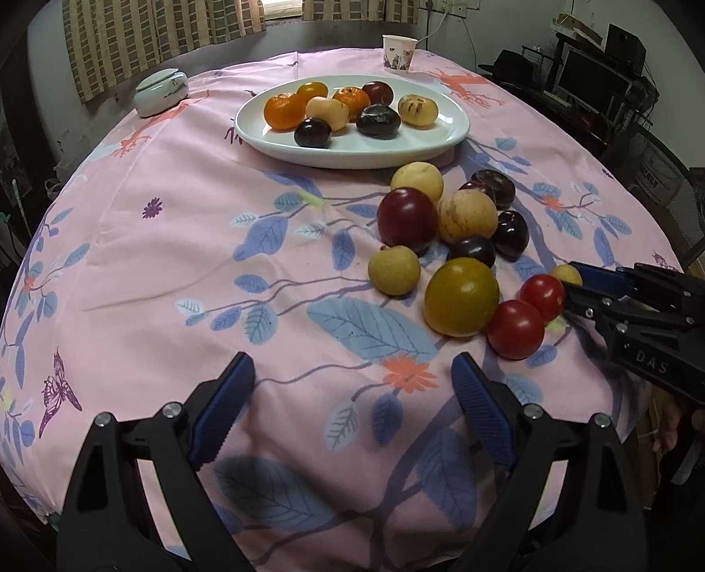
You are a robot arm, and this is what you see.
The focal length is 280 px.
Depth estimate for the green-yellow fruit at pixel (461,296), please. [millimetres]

The distance between the lens and the green-yellow fruit at pixel (461,296) is 120 millimetres.

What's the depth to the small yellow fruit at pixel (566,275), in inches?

Measured from the camera, the small yellow fruit at pixel (566,275) is 5.6 inches away.

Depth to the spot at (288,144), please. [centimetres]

The spot at (288,144) has a depth from the camera of 24.3 centimetres.

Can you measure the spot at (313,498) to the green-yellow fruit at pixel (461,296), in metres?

The real-world distance between the spot at (313,498) and the green-yellow fruit at pixel (461,296) is approximately 0.111 metres.

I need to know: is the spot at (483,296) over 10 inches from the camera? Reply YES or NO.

NO

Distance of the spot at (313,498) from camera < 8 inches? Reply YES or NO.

YES

